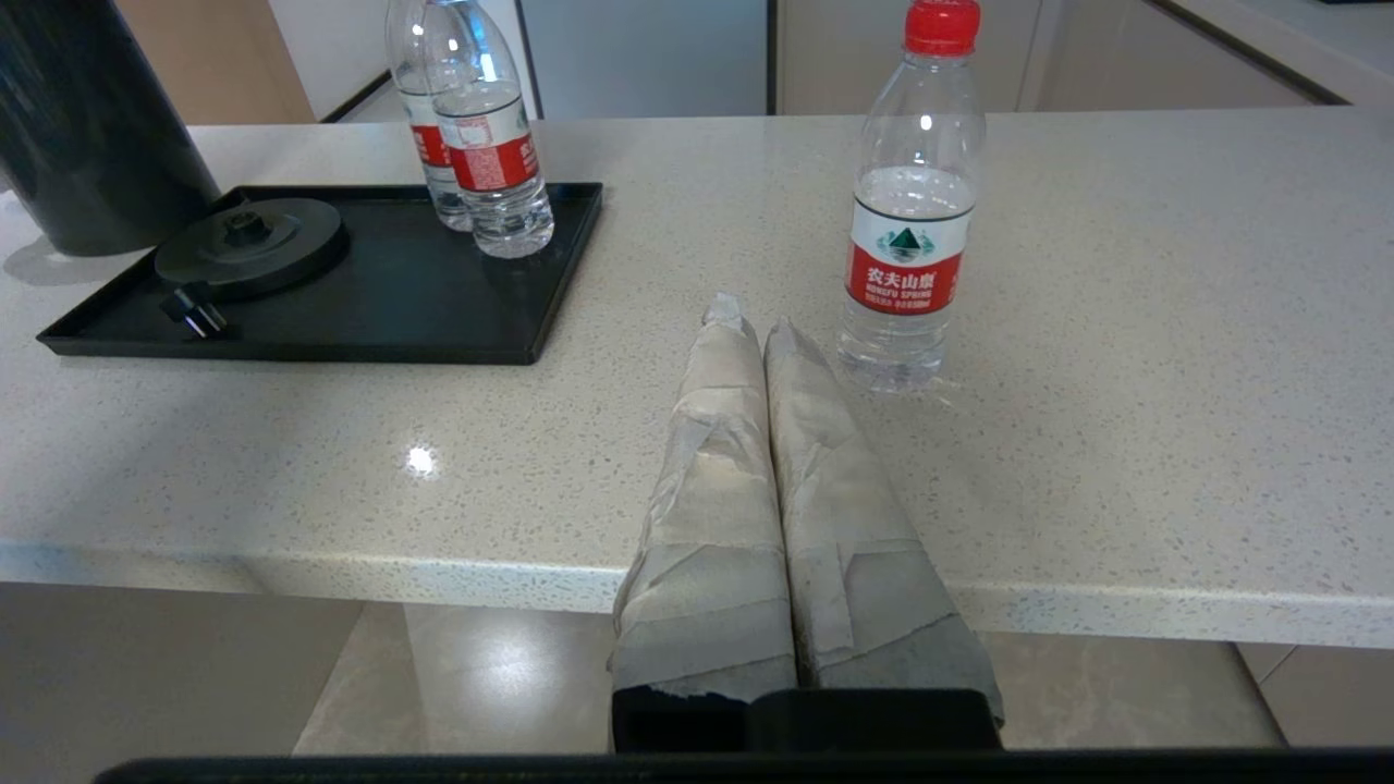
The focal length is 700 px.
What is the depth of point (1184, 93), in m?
1.18
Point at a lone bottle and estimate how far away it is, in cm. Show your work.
Location: (913, 207)
Endpoints: (854, 185), (975, 203)
Apparent span = sqrt((975 - 854)^2 + (203 - 185)^2) = 122 px
True span: about 5.7 cm
Distance from the camera = focal length * true span / apparent span = 700 * 5.7 / 122 = 32.7 cm
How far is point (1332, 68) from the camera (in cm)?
83.1
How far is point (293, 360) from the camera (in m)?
0.45
